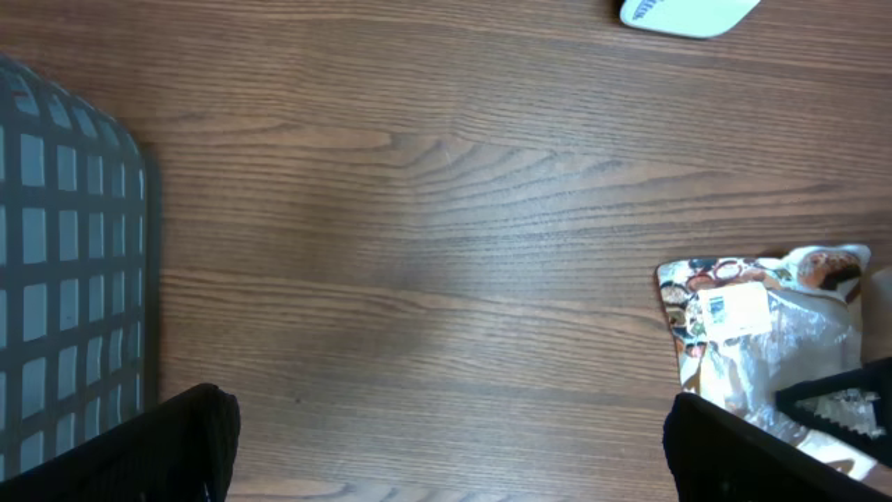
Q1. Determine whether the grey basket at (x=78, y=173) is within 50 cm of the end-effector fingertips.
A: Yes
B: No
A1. A

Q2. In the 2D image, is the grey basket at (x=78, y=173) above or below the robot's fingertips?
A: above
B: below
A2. A

